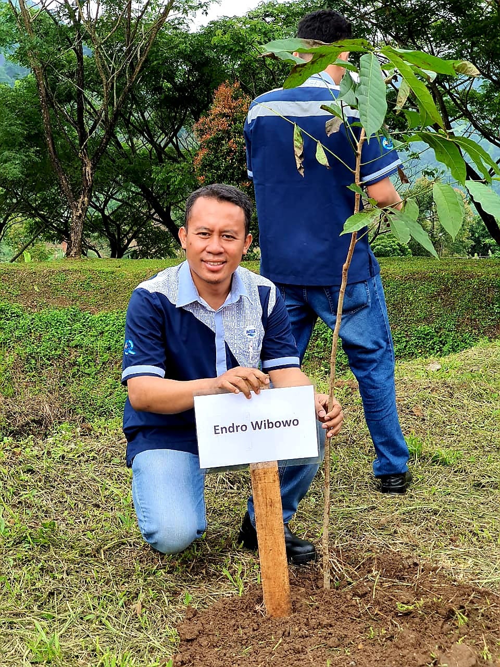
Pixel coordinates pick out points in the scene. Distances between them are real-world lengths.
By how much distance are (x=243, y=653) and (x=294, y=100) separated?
6.34 ft

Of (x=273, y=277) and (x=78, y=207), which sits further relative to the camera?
(x=78, y=207)

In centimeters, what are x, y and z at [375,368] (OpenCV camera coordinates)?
(52, 14, 266)

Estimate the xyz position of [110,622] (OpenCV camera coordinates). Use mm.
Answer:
(-439, 906, 2018)

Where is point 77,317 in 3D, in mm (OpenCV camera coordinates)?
(-1511, -139, 5625)

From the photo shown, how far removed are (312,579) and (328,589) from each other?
11cm

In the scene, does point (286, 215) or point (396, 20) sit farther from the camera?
point (396, 20)

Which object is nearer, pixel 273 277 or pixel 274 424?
pixel 274 424

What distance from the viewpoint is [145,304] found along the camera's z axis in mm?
2092

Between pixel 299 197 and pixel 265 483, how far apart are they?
1.24m

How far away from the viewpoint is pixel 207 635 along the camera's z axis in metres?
1.87

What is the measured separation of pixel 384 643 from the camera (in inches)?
68.7

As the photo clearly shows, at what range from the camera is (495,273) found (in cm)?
698

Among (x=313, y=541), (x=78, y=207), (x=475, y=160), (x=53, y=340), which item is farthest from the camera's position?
(x=78, y=207)

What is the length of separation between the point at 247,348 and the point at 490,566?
1136mm

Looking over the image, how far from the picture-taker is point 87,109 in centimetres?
1526

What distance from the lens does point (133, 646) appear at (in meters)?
1.91

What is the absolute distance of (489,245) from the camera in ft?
59.3

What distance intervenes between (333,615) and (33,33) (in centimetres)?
1134

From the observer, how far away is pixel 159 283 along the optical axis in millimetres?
2145

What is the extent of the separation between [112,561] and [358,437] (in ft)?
5.11

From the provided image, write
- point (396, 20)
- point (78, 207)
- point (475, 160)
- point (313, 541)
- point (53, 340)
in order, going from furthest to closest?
point (78, 207)
point (396, 20)
point (53, 340)
point (313, 541)
point (475, 160)

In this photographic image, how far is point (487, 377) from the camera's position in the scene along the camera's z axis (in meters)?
4.33
